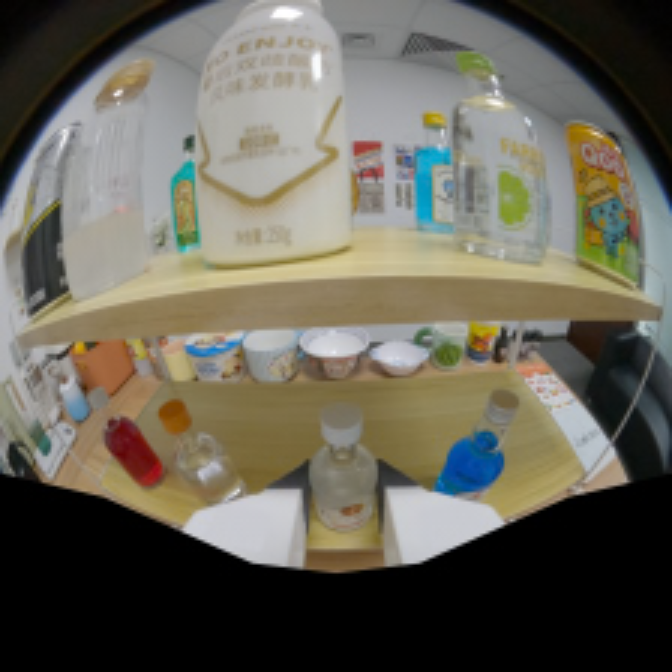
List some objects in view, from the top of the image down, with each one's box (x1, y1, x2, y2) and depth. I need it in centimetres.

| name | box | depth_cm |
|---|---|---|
| yellow snack canister | [468, 321, 501, 363] | 54.1 |
| white ceramic bowl | [300, 327, 369, 378] | 59.2 |
| white cup | [243, 330, 300, 384] | 51.2 |
| blue yogurt tub | [186, 330, 246, 381] | 49.5 |
| white ceramic bowl | [369, 342, 429, 375] | 59.9 |
| red liquid bottle | [87, 387, 165, 486] | 13.6 |

